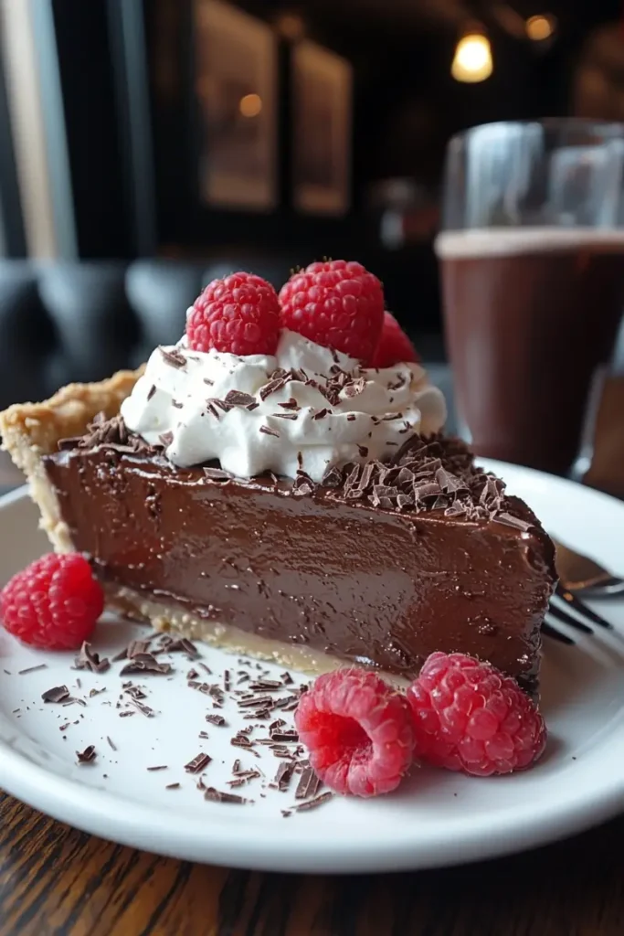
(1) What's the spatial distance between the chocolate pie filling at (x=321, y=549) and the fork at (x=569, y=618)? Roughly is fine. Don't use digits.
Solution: Two inches
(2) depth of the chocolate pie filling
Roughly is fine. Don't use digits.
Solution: Nine inches
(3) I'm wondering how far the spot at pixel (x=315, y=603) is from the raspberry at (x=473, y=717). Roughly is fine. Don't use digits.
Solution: Two inches
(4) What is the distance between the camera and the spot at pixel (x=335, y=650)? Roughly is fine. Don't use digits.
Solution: Nine inches
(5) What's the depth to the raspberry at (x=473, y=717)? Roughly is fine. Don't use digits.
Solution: Seven inches
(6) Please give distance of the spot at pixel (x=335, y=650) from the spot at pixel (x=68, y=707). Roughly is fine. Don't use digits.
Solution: Two inches
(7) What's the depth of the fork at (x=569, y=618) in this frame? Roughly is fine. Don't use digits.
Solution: Nine inches
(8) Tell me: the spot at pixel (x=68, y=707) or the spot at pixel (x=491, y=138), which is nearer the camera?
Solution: The spot at pixel (x=68, y=707)
